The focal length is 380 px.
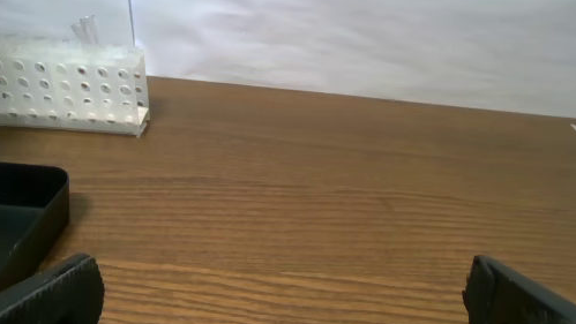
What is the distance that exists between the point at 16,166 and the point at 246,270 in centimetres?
21.4

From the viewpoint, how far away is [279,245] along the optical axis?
1.104ft

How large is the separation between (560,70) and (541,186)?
0.827 ft

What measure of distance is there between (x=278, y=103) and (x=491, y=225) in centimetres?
33.0

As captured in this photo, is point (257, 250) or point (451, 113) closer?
point (257, 250)

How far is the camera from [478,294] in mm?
93

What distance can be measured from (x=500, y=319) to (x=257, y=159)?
1.224 feet

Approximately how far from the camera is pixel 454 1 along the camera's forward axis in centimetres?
54.5

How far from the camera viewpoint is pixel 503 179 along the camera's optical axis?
46.9cm

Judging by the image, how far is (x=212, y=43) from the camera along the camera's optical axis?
0.585 metres

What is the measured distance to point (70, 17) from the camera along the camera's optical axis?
56.1cm

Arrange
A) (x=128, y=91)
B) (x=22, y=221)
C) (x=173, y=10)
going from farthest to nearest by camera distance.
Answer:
1. (x=173, y=10)
2. (x=128, y=91)
3. (x=22, y=221)

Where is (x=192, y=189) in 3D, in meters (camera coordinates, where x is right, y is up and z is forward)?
(-0.098, -0.028, 0.385)

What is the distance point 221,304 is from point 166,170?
0.182 m

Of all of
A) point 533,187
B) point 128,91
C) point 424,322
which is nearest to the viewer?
point 424,322

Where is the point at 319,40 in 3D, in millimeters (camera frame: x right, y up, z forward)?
(48, 187, 584)

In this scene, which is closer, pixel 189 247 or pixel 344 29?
pixel 189 247

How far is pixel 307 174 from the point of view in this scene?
0.432 m

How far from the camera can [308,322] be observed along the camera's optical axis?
0.276 m

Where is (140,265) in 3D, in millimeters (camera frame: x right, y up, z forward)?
(-118, -83, 300)

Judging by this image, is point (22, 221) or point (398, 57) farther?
point (398, 57)

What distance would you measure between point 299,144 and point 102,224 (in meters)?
0.248

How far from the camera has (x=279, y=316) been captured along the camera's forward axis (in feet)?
0.909
